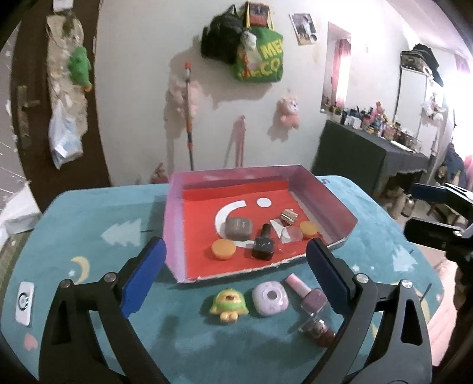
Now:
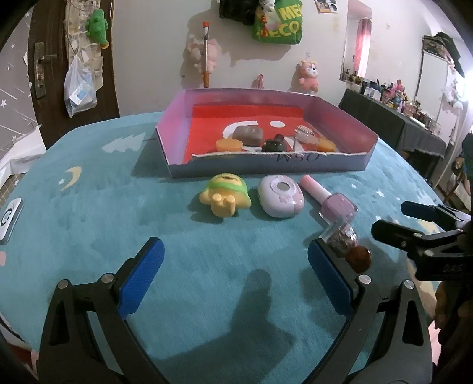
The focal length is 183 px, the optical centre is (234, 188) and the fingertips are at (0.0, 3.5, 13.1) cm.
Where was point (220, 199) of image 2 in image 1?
[226, 317]
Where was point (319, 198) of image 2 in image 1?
[300, 293]
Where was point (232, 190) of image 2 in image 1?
[234, 309]
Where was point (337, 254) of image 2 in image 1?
[311, 339]
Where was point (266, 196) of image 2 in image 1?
[259, 304]
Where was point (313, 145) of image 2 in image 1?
[297, 232]
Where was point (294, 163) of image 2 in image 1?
[280, 266]
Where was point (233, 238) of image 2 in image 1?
[236, 337]
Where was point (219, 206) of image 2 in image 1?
[226, 320]
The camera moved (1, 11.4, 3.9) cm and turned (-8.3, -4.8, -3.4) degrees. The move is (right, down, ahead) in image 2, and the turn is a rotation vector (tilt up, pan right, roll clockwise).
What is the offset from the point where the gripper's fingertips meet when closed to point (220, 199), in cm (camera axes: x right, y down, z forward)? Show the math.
In image 1: (226, 317)
Lens distortion: too large to triangulate
Estimated depth ≈ 15.5 cm
Right of the camera = (x − centre x) × depth / focal length = (220 − 234) × 15.5 / 183 = -1.2 cm
Down from the camera = (y − centre y) × depth / focal length = (199 − 188) × 15.5 / 183 = 0.9 cm
Offset = (right, down, depth) − fingertips = (-1.2, 0.9, 15.5) − (0.0, 3.5, 13.1) = (-1.2, -2.6, 2.4) cm
Would the fingertips close on that exact spot? no
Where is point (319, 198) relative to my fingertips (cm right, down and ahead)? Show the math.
In image 1: (300, 293)
Lens distortion: too large to triangulate
Estimated depth ≈ 18.9 cm
Right of the camera ≈ 9.5 cm
Down from the camera ≈ 1.1 cm
Offset = (right, down, depth) − fingertips = (9.5, 1.1, 18.9) − (0.0, 3.5, 13.1) = (9.5, -2.4, 5.8) cm
Would the fingertips close on that exact spot? no
